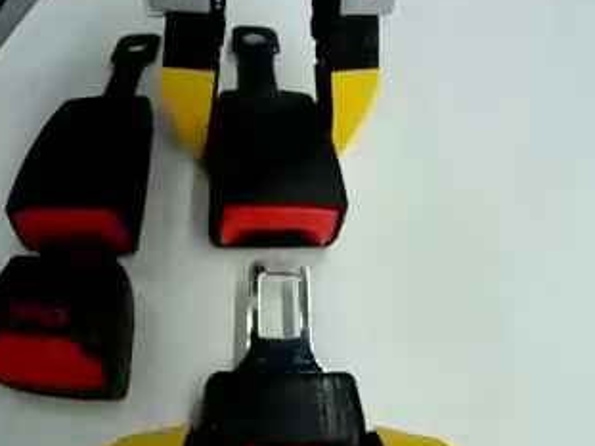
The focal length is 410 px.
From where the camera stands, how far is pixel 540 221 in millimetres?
205

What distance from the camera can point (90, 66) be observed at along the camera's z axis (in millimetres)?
214

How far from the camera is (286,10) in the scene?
0.275 metres

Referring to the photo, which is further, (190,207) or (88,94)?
(88,94)

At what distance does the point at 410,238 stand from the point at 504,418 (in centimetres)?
9.3

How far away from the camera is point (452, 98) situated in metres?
0.248

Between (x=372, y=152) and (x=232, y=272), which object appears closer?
(x=232, y=272)

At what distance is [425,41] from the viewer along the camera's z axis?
0.285m

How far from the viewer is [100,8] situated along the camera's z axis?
0.252 m

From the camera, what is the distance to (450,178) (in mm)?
208

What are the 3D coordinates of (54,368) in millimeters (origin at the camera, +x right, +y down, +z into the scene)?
(-76, 46, 106)

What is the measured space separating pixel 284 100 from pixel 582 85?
33.7 cm

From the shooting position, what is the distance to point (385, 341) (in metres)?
0.155

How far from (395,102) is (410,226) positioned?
0.088m

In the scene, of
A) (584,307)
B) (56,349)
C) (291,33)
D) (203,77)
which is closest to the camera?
(56,349)

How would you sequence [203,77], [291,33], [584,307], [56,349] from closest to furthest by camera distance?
[56,349]
[203,77]
[584,307]
[291,33]

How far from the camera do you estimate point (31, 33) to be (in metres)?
0.228

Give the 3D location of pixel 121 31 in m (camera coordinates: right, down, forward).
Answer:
(-0.117, -0.132, 0.236)

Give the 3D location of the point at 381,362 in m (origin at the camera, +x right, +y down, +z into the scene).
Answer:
(0.033, 0.054, 0.150)

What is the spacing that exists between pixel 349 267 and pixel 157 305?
79 millimetres

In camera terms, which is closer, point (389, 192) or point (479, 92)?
point (389, 192)

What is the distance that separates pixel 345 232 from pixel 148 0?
12.7 cm

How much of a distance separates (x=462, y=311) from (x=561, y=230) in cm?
9.9
